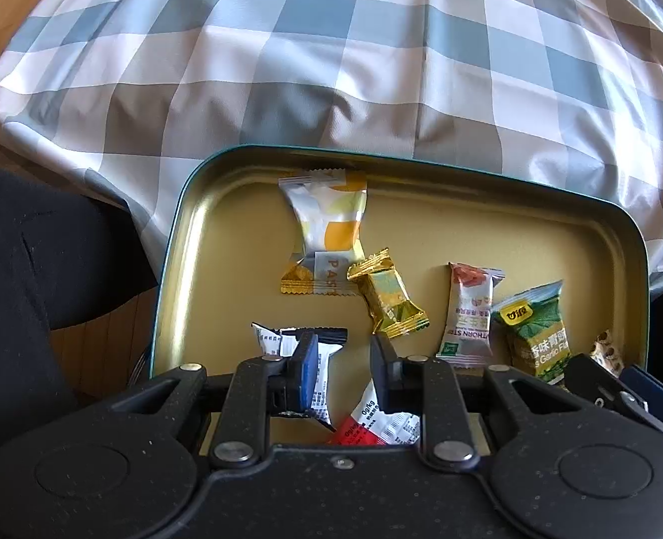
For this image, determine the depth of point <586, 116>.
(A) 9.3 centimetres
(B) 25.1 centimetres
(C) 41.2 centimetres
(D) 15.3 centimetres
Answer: (B) 25.1 centimetres
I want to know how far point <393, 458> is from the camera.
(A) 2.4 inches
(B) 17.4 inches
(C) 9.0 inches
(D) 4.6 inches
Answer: (A) 2.4 inches
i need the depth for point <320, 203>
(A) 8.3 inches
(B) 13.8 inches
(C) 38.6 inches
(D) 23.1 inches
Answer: (A) 8.3 inches
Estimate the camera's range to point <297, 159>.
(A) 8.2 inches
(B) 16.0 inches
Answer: (A) 8.2 inches
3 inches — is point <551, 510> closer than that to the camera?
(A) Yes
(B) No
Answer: (A) Yes
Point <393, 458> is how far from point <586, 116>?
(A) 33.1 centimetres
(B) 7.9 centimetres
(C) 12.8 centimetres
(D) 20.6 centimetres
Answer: (A) 33.1 centimetres
